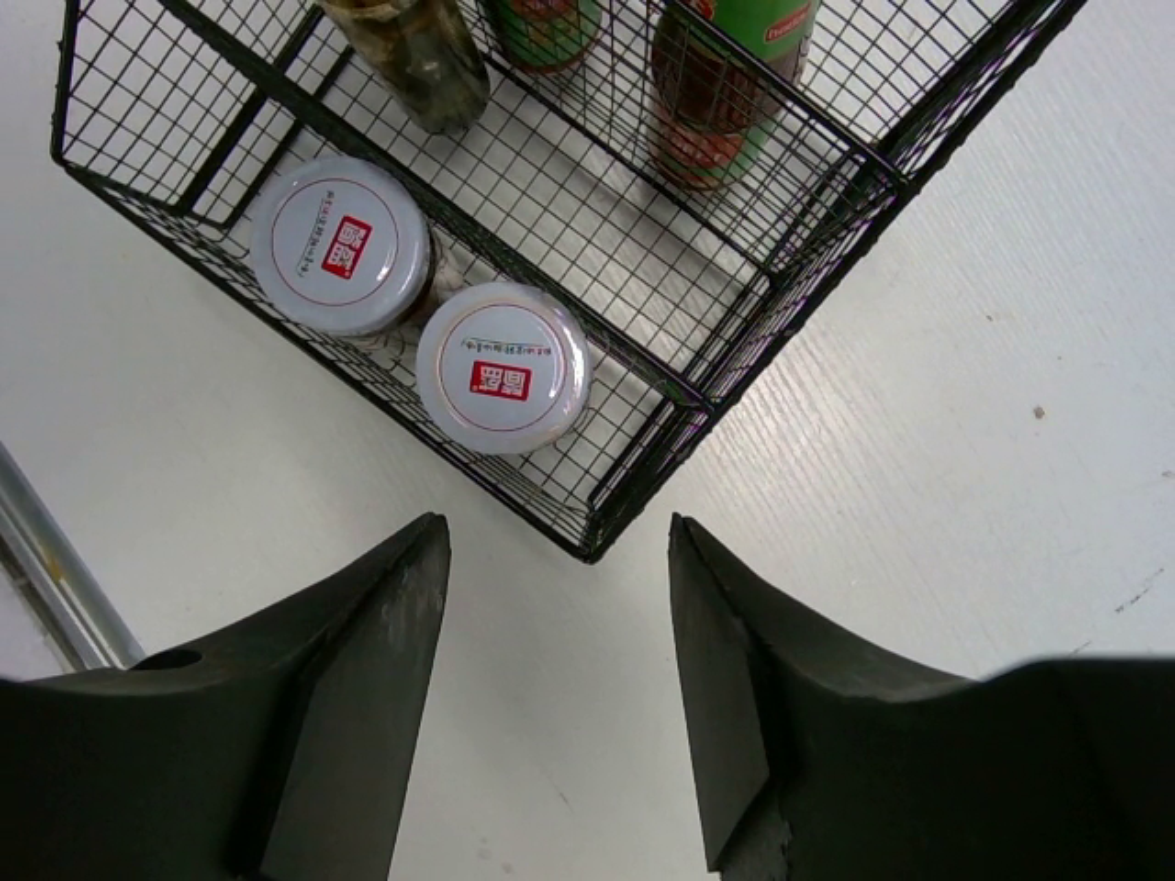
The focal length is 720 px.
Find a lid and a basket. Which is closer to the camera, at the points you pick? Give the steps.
Lid: at (503, 366), depth ≈ 24.9 cm
Basket: at (190, 100), depth ≈ 36.8 cm
Compare the depths: 24.9 < 36.8
Closer to the camera: lid
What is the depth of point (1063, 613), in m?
0.376
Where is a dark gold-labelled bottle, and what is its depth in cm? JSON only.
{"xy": [417, 44], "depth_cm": 26.0}
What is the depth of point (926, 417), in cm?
37.2
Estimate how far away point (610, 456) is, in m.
0.379
